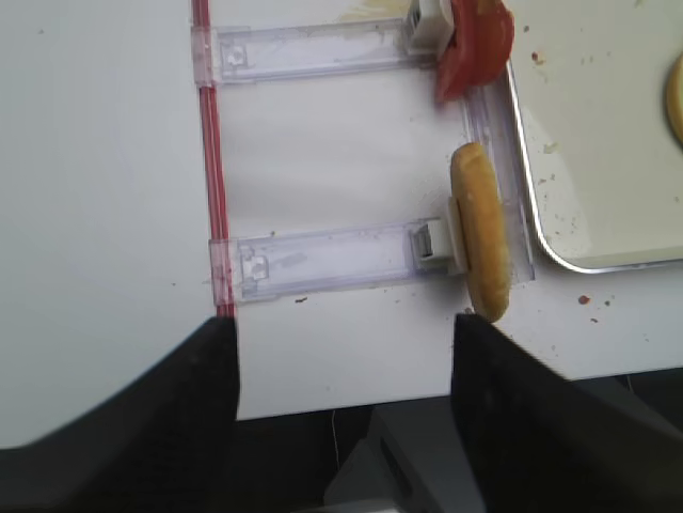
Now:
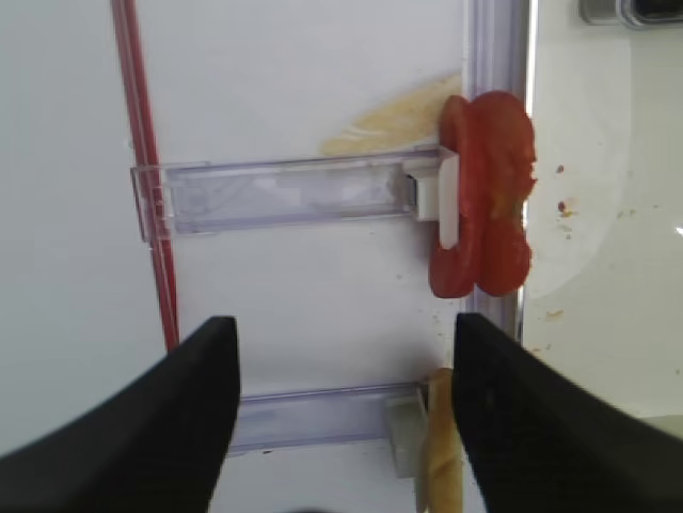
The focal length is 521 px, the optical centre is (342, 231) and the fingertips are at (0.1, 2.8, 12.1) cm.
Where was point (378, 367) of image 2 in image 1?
[401, 205]
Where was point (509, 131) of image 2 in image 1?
out of view
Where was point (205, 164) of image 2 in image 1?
[247, 29]
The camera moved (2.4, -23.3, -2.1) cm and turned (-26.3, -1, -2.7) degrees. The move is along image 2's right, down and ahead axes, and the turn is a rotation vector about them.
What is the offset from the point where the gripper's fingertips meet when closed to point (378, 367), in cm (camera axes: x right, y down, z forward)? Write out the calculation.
Match in image 1: (401, 205)
Lens distortion: small
Corrected for the turn = (401, 205) rotated by (26.3, 1, 2.7) degrees = (427, -56)
Parallax in y = -56 - 367 = -423 px
Pixels from centre = -56 - 231 = -287 px
Depth = (focal length * move down - pixels from centre * move ahead) / parallax = (521 * (-23.3) - (-287) * (-2.1)) / (-423) = (-12139.3 - 602.7) / (-423) = -12742 / (-423) = 30.1 cm
Right of the camera = (x - centre x) * depth / focal length = (378 - 342) * 30.1 / 521 = 2.1 cm
Down from the camera = (y - centre y) * depth / focal length = (367 - 231) * 30.1 / 521 = 7.9 cm
From the fingertips = (right, down, depth) - fingertips = (2.1, 7.9, 30.1) - (0.1, 2.8, 12.1) = (2.0, 5.1, 18.0) cm
If I closed now, would that point be between the fingertips? no
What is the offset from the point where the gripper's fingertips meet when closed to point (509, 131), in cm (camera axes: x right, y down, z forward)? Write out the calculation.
Match in image 1: out of view, so can't triangulate
Estimated depth ~ 21.4 cm
Right of the camera = (x - centre x) * depth / focal length = (509 - 342) * 21.4 / 521 = 6.9 cm
Down from the camera = (y - centre y) * depth / focal length = (131 - 231) * 21.4 / 521 = -4.1 cm
From the fingertips = (right, down, depth) - fingertips = (6.9, -4.1, 21.4) - (0.1, 2.8, 12.1) = (6.8, -6.9, 9.3) cm
If I closed now, would that point be between the fingertips? no
